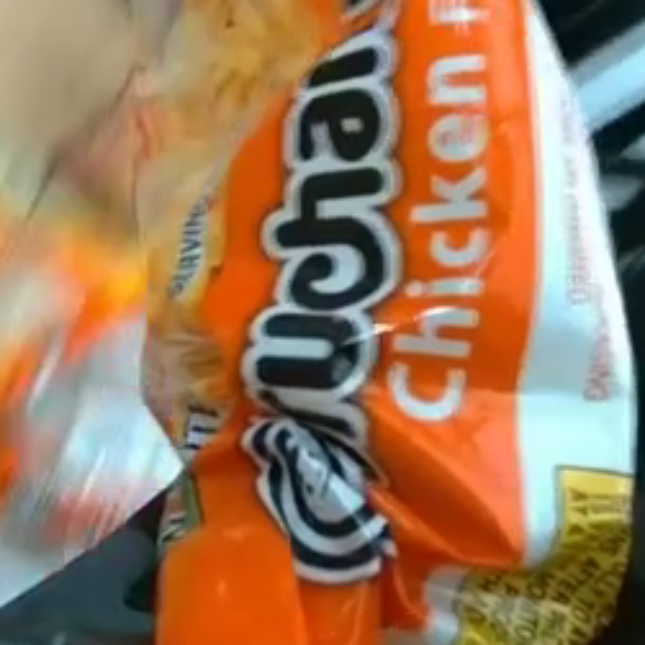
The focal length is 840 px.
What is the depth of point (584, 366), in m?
0.068
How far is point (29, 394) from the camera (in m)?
0.243
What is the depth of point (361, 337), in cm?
6.6
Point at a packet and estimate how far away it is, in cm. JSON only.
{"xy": [389, 381], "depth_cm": 6.5}
